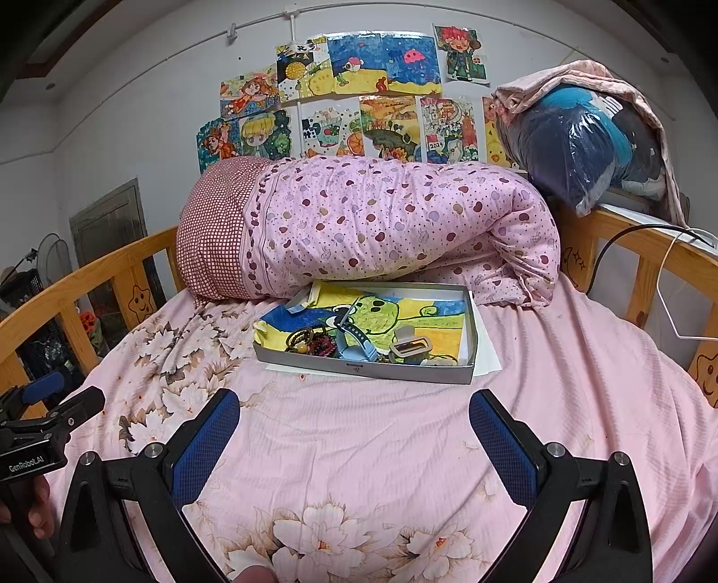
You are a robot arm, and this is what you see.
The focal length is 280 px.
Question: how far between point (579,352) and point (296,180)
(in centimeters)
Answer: About 68.4 cm, straight-line.

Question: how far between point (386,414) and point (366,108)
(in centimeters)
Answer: About 122.6 cm, straight-line.

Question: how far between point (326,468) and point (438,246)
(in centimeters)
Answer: About 42.0 cm, straight-line.

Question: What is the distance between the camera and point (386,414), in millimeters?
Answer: Its depth is about 321 mm.

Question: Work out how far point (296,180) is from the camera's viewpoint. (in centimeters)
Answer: Around 60.4 cm.

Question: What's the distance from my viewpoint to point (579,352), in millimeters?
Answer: Around 325 mm.

